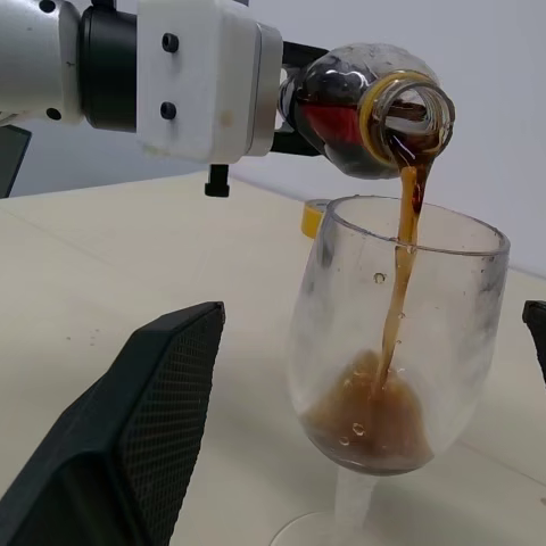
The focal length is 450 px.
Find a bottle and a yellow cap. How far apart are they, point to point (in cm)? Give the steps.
Bottle: pixel (363, 90), depth ≈ 15.2 cm
Yellow cap: pixel (309, 216), depth ≈ 61.4 cm
Gap across the image ≈ 4.2 cm
Depth gap = 61.4 − 15.2 = 46.2 cm
Distance = √(gap across the image² + depth gap²) = √(4.2² + 46.2²) = 46.4 cm
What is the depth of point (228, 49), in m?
0.142
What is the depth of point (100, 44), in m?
0.170
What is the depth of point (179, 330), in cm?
7.7
